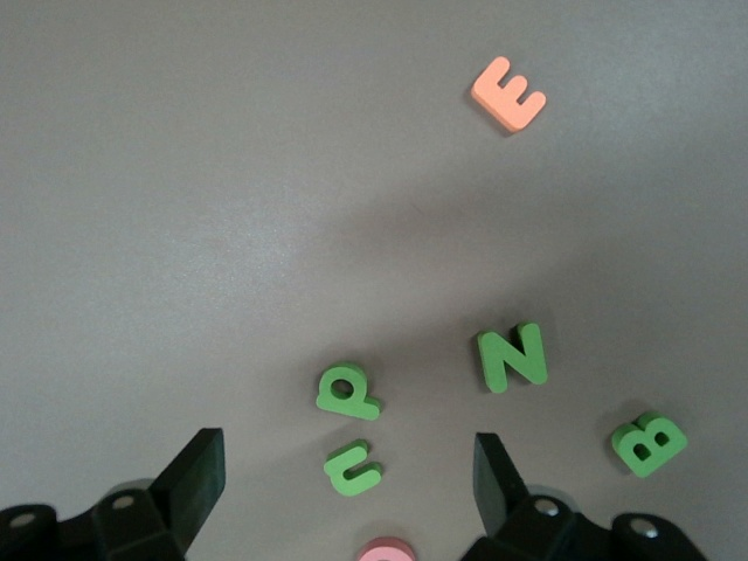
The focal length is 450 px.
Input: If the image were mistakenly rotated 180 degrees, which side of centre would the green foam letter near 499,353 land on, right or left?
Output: Left.
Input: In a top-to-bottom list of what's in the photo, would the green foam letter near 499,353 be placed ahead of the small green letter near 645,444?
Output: Yes.
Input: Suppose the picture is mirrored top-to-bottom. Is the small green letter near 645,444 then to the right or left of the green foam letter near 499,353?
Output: Right.
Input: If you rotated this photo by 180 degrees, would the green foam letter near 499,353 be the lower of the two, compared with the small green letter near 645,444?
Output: Yes.
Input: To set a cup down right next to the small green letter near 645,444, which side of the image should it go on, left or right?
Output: Right.
